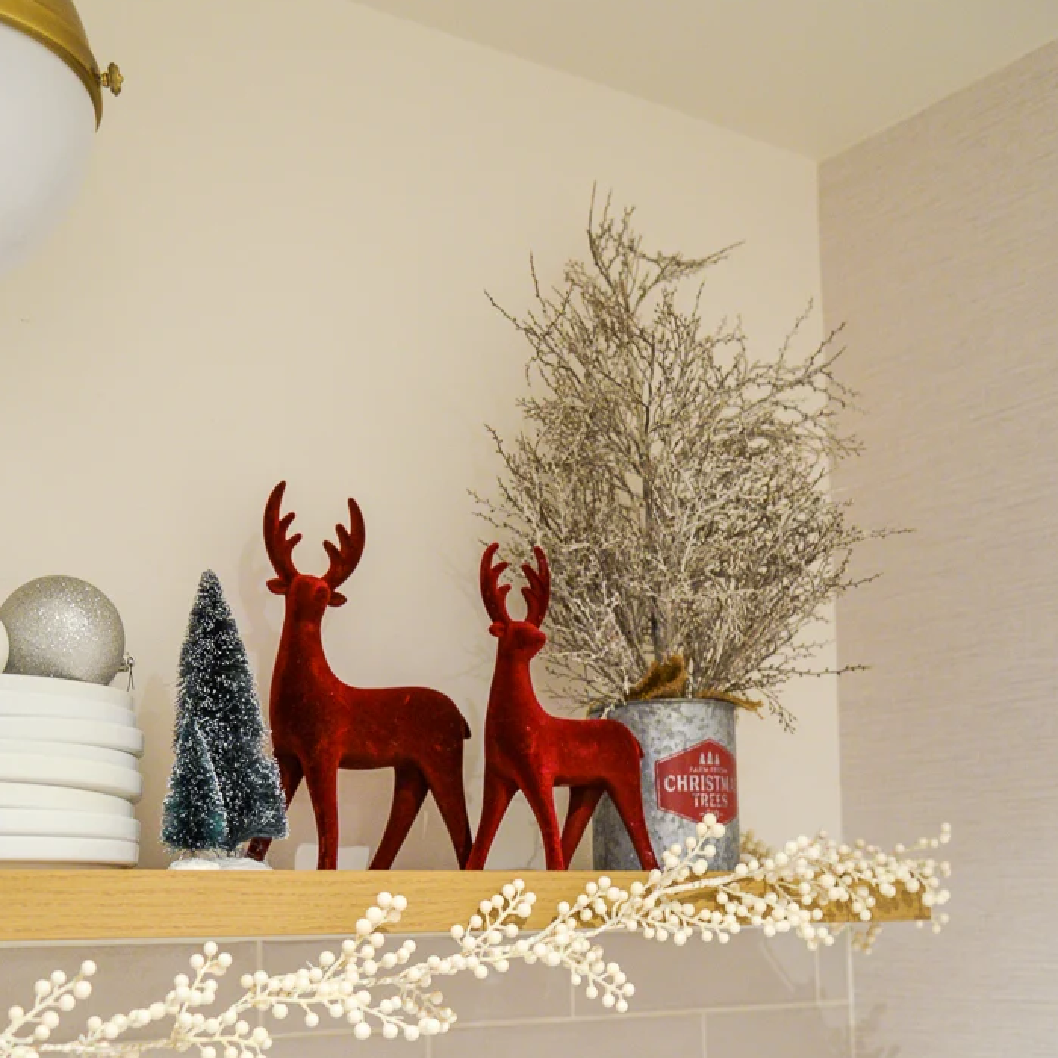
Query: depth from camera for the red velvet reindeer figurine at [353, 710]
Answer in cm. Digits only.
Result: 125.7
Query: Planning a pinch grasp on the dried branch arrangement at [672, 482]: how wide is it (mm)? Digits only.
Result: 240
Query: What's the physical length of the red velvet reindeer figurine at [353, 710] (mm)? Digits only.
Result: 250
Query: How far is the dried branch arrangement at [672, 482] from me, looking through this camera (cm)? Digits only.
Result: 137.1
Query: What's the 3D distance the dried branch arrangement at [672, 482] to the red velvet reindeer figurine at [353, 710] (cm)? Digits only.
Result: 27.9
